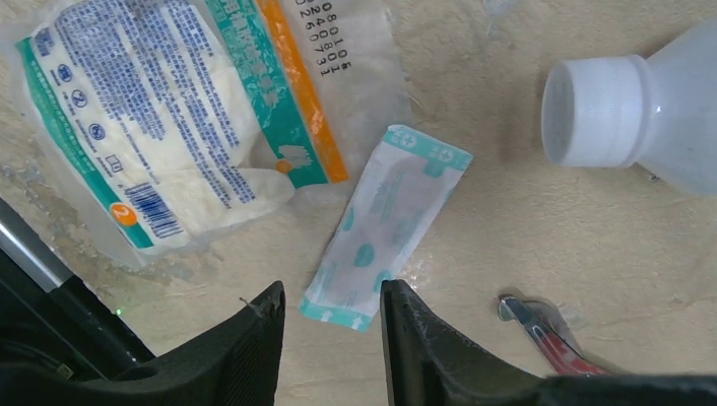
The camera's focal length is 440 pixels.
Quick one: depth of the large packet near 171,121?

About 148mm from the camera.

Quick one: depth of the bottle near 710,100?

About 100mm from the camera.

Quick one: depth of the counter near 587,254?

About 161mm from the camera.

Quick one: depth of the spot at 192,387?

About 64mm from the camera.

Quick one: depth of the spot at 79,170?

About 157mm from the camera.

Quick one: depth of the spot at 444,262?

About 169mm from the camera.

